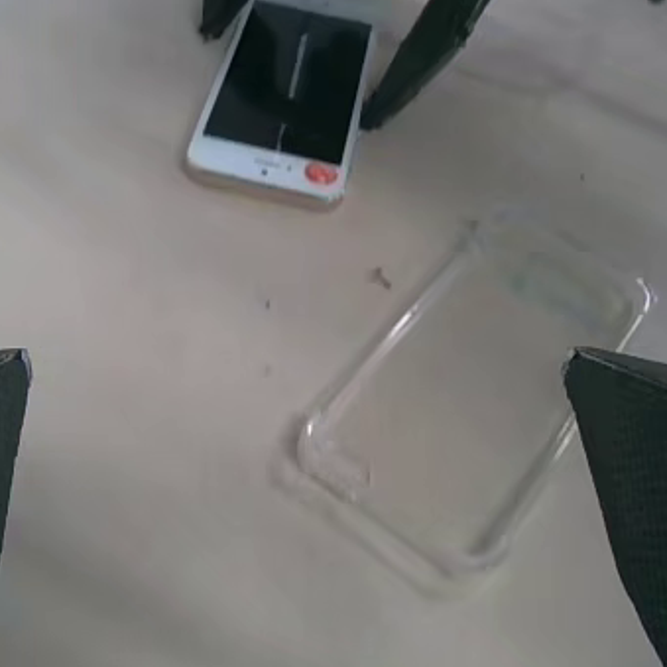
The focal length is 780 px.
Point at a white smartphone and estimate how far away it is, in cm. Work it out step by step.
Pixel: (280, 121)
Opposite edges: (217, 76), (361, 106)
Apparent size = √((361 - 217)² + (106 - 76)²) = 147 px
True size ≈ 5.4 cm
Distance from the camera = focal length × true size / apparent size = 780 × 5.4 / 147 = 28.7 cm
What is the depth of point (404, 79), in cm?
27.3
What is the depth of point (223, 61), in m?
0.292
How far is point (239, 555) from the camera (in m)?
0.189
